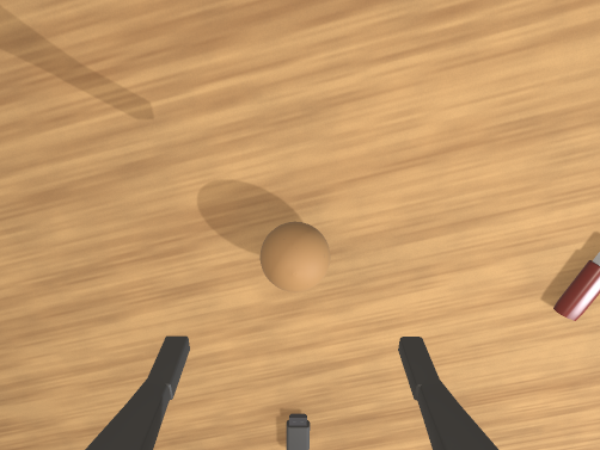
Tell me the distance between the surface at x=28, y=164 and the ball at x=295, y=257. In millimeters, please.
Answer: approximately 174 millimeters
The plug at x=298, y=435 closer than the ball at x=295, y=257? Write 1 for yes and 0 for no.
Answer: 0
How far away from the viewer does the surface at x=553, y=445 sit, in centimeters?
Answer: approximately 32.3 centimeters
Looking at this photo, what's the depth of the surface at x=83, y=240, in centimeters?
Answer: approximately 25.2 centimeters
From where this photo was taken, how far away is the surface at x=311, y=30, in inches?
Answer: approximately 8.1 inches
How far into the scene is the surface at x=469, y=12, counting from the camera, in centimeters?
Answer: approximately 20.2 centimeters
